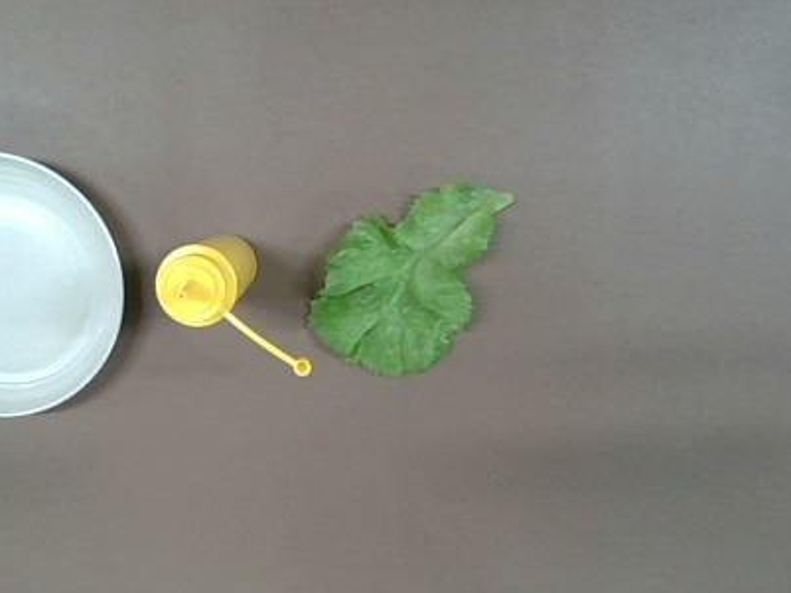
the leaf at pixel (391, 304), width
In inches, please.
4.1 in.
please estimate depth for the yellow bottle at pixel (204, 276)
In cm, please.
43.5 cm.
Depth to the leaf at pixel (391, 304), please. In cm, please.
57.8 cm.
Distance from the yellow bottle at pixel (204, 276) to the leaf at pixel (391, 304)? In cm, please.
18.9 cm.
